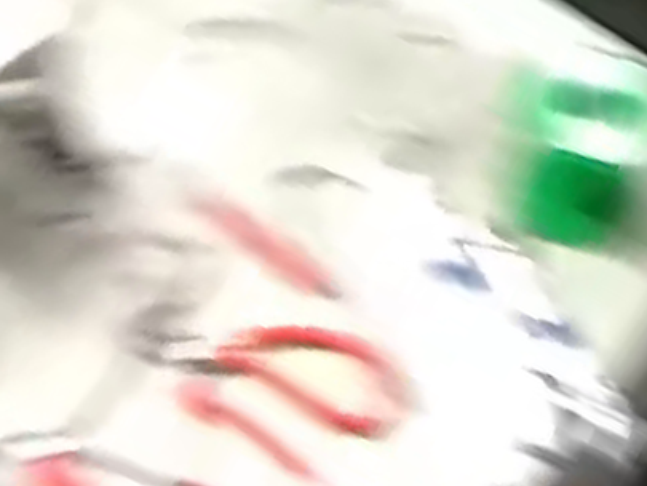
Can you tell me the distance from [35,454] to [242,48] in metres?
0.245

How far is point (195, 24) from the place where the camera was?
27.83 inches

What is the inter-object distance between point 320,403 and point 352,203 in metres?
0.113

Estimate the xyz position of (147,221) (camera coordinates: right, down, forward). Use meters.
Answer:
(-0.085, -0.011, 0.645)

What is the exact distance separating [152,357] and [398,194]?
5.78 inches

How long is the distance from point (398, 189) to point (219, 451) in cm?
16.3

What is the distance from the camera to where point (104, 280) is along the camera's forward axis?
0.625m

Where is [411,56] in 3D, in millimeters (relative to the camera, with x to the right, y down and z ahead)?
(50, -105, 714)

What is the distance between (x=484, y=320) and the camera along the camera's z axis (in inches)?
23.66

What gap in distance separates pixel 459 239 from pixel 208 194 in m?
0.128

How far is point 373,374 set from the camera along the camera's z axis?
1.936 feet

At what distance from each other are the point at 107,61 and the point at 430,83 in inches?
6.73

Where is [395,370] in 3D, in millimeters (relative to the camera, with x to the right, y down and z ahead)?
(34, 58, 591)

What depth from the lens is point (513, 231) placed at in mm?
627

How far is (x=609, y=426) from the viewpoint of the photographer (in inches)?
23.04

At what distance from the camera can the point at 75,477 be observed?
0.573 metres

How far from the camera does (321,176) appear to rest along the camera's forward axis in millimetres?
658

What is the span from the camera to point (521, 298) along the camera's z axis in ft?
1.991
